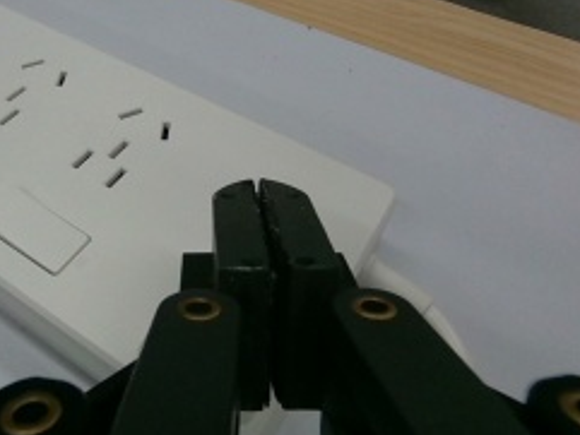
Q1. How much distance lies between pixel (198, 246) and the strip @ (3, 140), point to point? (Unit: cm)
A1. 7.0

Q2. The strip @ (3, 140) — depth? (Unit: cm)
A2. 14.5

Q3. How far from pixel (46, 222) is pixel (87, 325)? (Unit: cm)
A3. 3.2

Q4. the camera and pixel (256, 195) more than 6 cm apart?
A4. yes

Q5. Checking: how far is pixel (145, 323) from my camera right now? (Unit: cm)
A5. 12.0

